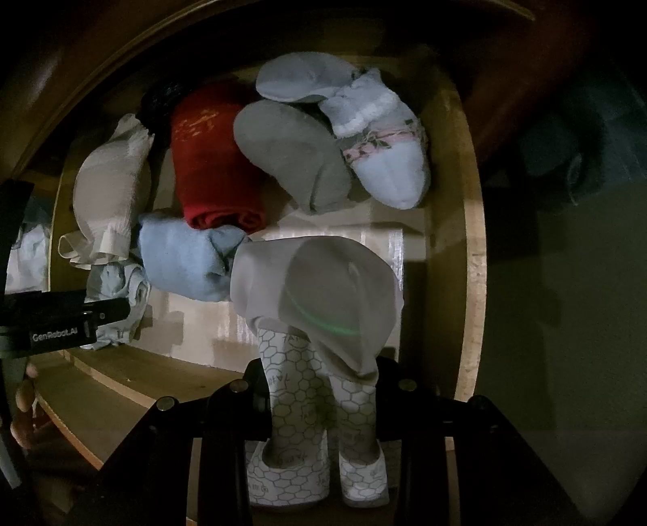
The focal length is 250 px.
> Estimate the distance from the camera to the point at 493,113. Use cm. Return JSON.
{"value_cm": 9}
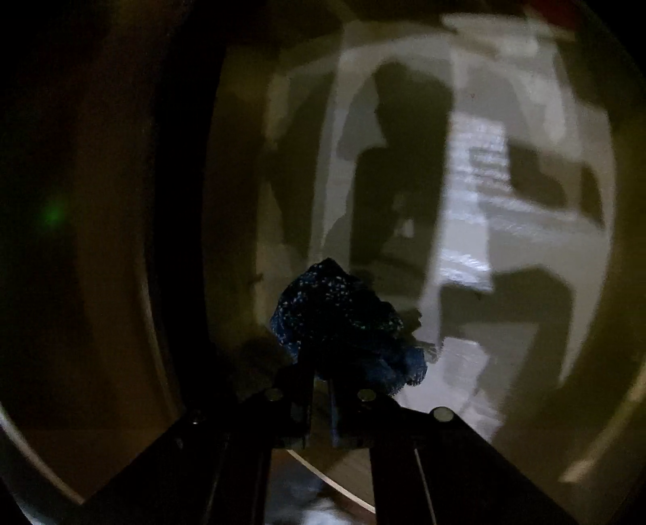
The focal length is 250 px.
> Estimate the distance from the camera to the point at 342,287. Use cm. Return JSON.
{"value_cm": 12}
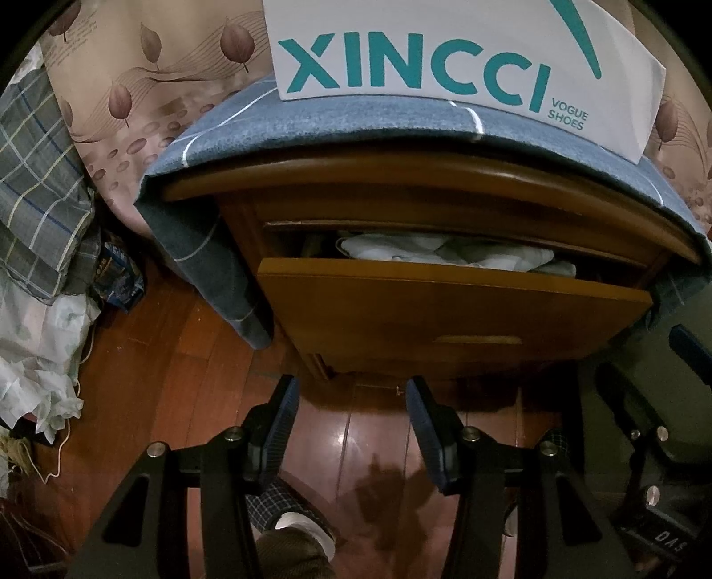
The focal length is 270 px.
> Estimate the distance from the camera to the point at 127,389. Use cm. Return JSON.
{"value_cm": 54}
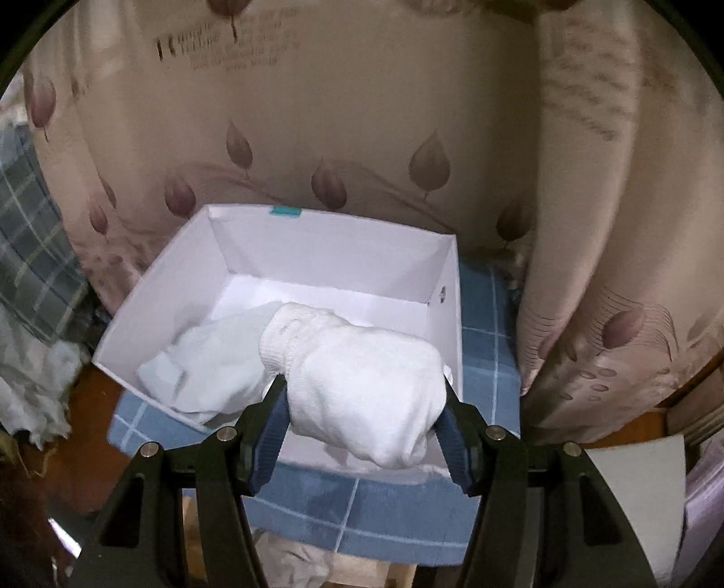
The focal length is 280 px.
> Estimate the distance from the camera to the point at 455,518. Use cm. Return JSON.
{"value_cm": 20}
